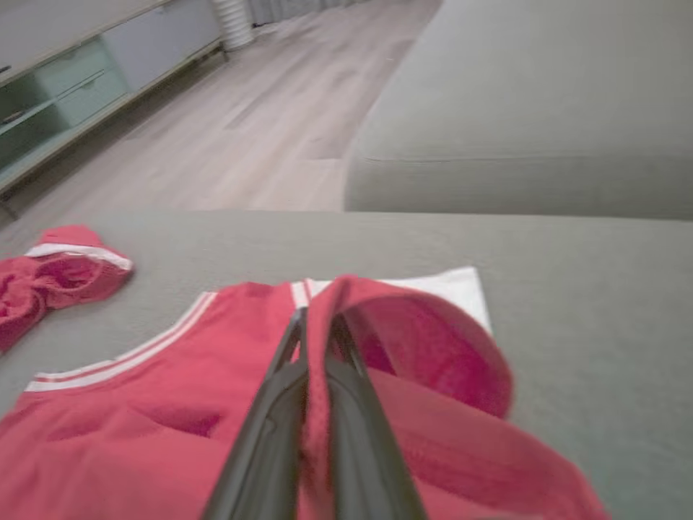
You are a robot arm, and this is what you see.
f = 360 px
Along the camera's viewing axis, the spot at (598,374) is 0.189 metres out.
Looking at the spot at (226,345) and the spot at (123,156), what sits nearer the lens is the spot at (226,345).
From the lens, the spot at (154,159) is about 1.662 metres away.
Seen from the camera, the spot at (180,87) lies at a depth of 2.526 metres.
Ranking the spot at (154,236) and the spot at (650,53) by depth, the farther comes out as the spot at (650,53).
Straight-line distance, the spot at (650,53) to the spot at (154,236): 0.665 metres.
The Euclidean distance from the spot at (226,345) to the spot at (180,87) measures 2.852 metres.
